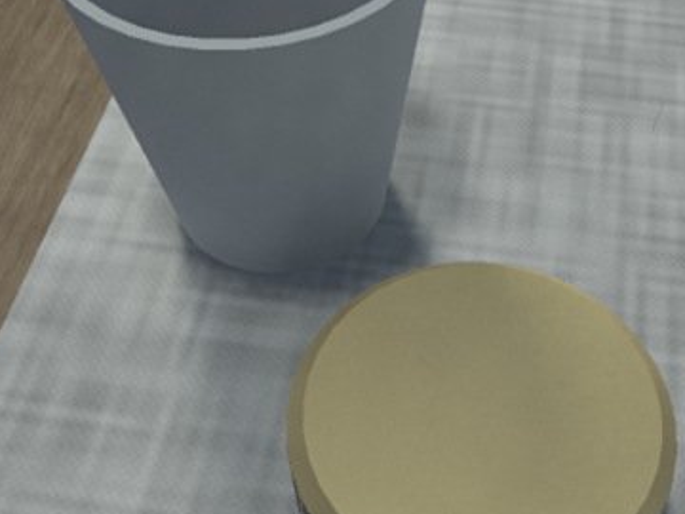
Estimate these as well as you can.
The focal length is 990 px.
Prompt: Length of the straight line joining the can at pixel (x=478, y=448) and pixel (x=242, y=286), in millimeters? Number only.
Response: 96

Prompt: Which is closest to the camera between pixel (x=609, y=499) and pixel (x=4, y=273)?
Response: pixel (x=609, y=499)

Prompt: What's the camera depth reading for the can at pixel (x=478, y=448), in millimeters? Number only.
Response: 205

Prompt: How much farther into the scene does pixel (x=242, y=286) lie than pixel (x=364, y=27), in millimeters? Number only.
Response: 71

Prompt: How far is pixel (x=497, y=398) from where the picture was taken, in millimeters? Number only.
Response: 212

Prompt: What is the distance between the camera and pixel (x=120, y=73), in millimeters? Number only.
Response: 219

Prompt: So how far away from us is pixel (x=573, y=360) in this picture, in millimeters? Number only.
Response: 216

